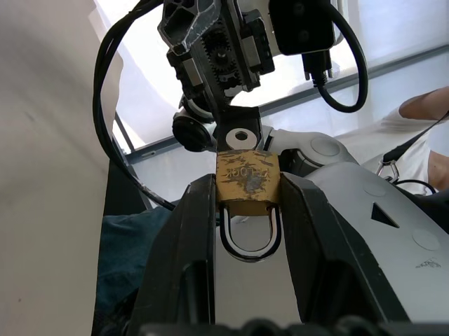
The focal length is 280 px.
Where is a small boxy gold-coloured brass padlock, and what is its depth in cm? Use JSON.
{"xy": [248, 174], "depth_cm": 9.6}
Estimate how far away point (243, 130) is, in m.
0.139
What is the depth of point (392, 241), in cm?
22.0
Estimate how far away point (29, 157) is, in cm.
20.1
